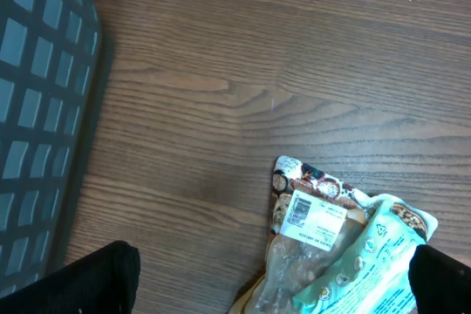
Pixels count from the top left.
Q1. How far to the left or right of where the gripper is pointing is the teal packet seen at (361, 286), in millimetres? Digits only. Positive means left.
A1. -71

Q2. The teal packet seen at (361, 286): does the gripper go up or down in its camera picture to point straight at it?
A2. down

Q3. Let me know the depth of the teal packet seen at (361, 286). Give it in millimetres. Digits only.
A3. 221

